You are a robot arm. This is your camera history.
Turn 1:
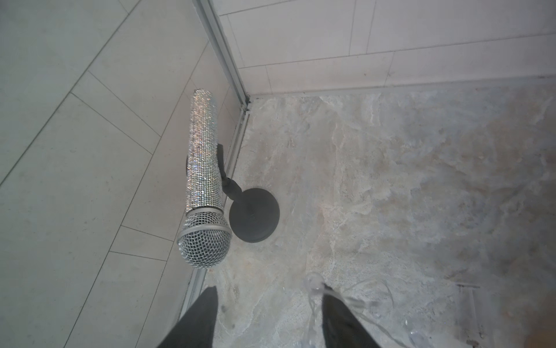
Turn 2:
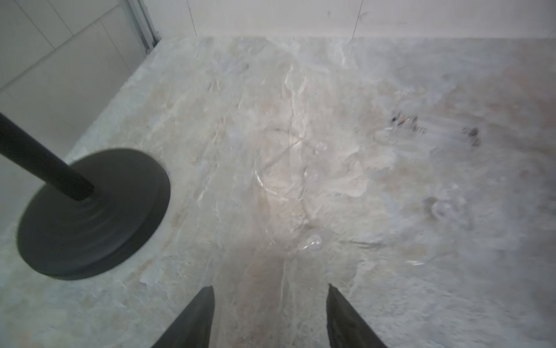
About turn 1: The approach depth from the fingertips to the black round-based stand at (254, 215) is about 29cm.
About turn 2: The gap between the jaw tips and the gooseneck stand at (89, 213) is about 16cm.
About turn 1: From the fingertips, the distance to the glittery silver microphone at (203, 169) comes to 17cm.
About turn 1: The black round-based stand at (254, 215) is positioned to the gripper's left.
